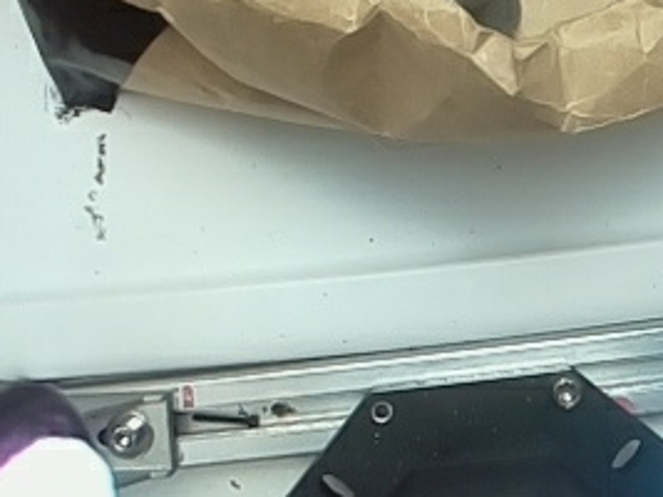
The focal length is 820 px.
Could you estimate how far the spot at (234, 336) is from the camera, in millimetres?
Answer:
282 mm.
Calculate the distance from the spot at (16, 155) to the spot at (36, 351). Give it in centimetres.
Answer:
6.7 cm.
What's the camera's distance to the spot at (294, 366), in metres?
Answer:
0.283 m.
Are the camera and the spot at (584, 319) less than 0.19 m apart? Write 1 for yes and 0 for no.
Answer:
0
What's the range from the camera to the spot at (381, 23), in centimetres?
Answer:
18.1 cm.
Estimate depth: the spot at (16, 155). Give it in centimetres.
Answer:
28.4 cm.
